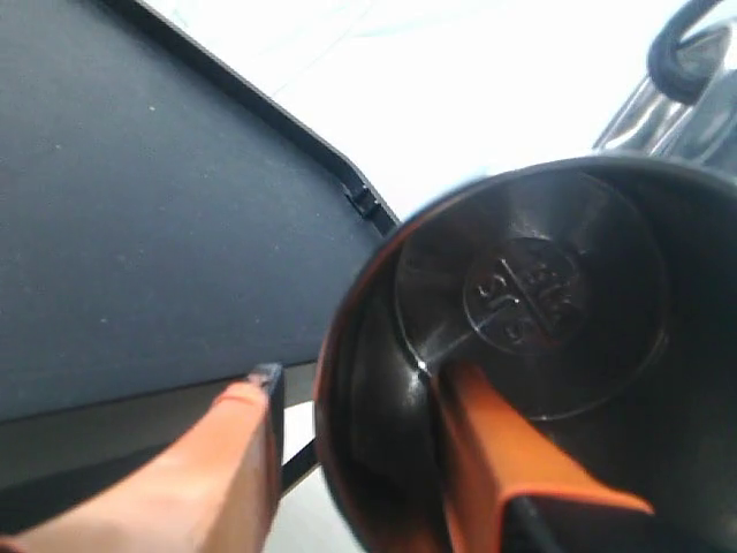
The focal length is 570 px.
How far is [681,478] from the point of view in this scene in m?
0.115

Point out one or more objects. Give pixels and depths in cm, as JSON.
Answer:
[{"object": "mug", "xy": [530, 289], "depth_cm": 13.0}]

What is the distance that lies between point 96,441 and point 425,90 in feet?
1.565

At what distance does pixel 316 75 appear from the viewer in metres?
0.538

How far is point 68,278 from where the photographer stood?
0.116m

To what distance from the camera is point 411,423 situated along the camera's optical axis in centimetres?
12.3

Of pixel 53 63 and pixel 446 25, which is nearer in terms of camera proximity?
pixel 53 63

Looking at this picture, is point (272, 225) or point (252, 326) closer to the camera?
point (252, 326)

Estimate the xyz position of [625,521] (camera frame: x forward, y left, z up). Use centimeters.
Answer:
(6.6, -3.0, -3.1)

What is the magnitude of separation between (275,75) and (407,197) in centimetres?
17.5

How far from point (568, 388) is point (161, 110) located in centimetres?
15.6

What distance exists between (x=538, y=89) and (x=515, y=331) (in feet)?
1.443

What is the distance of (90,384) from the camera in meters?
0.101

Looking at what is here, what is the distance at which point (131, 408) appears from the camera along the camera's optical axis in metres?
0.107

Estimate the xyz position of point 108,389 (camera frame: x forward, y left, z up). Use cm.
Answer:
(10.3, 4.6, -2.4)

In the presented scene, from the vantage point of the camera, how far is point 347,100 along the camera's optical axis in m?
0.545

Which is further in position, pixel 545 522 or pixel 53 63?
pixel 53 63

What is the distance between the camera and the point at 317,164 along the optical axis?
266mm
